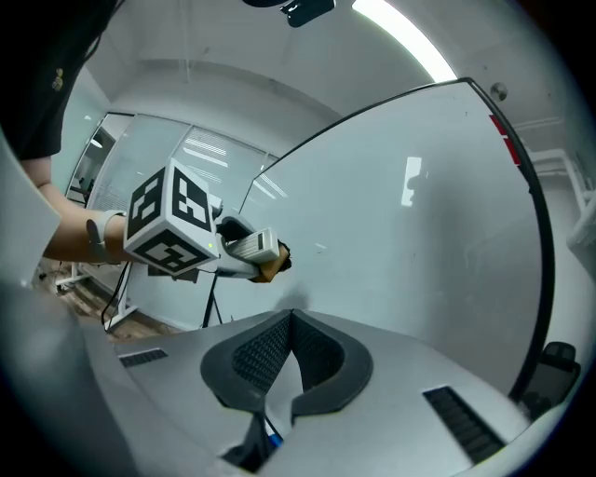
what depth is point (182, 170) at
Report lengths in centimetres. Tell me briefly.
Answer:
Depth: 10.3 centimetres.
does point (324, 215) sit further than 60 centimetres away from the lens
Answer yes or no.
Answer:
no
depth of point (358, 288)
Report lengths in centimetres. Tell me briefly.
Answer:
About 19.1 centimetres.
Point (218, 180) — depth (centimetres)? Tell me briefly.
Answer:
That's 142.3 centimetres.
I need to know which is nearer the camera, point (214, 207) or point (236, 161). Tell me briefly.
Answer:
Going with point (214, 207).
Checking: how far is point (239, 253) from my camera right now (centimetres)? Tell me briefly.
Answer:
22.5 centimetres.
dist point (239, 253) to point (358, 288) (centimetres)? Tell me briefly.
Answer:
Somewhere around 19.6 centimetres.
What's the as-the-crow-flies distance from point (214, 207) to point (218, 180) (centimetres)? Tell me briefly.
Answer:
Around 157.2 centimetres.
